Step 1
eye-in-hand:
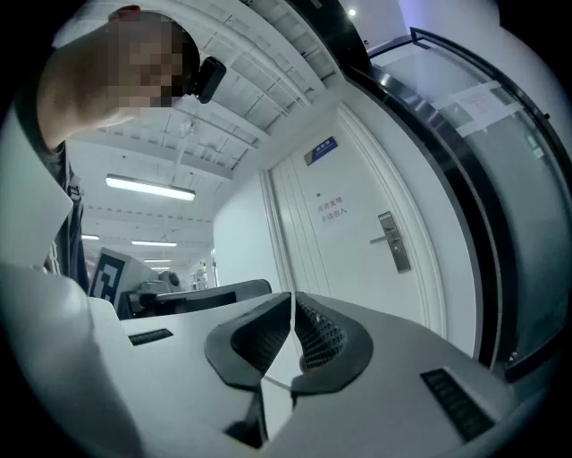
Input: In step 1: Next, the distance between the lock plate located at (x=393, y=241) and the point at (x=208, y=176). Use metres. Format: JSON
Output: {"value_m": 2.19}
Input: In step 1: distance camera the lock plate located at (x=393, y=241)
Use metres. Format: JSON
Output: {"value_m": 0.59}
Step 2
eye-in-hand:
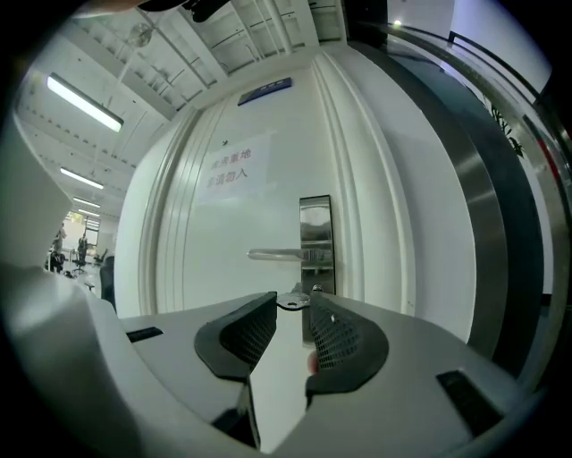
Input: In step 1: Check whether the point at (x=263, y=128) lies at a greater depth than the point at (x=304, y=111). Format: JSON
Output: {"value": true}
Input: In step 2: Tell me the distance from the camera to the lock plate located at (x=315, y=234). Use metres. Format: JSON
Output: {"value_m": 0.28}
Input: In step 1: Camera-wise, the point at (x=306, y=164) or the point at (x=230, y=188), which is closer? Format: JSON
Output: {"value": "point at (x=306, y=164)"}
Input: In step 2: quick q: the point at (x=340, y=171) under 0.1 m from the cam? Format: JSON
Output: {"value": false}
